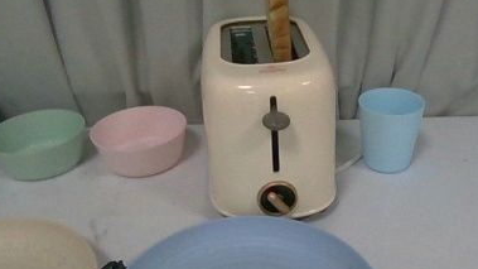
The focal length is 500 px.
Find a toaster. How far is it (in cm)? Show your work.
Pixel: (270, 110)
Opposite edges: (203, 116), (334, 116)
Apparent size = 334 - 203 = 131 px
Physical size: about 12.5 cm
Depth = focal length * physical size / apparent size = 500 * 12.5 / 131 = 47.7 cm
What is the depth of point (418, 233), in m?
0.514
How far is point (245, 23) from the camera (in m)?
0.608
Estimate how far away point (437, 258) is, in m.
0.481
